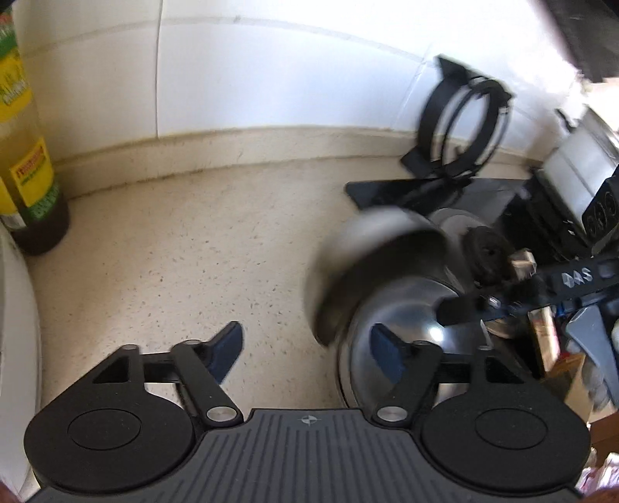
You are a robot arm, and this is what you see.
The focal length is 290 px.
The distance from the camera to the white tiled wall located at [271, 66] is 0.243 metres.
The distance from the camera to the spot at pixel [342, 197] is 0.332 metres.
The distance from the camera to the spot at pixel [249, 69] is 0.236 metres.
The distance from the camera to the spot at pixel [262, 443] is 0.049 metres.
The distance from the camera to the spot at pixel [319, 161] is 0.364 metres.
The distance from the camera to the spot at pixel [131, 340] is 0.180 metres.
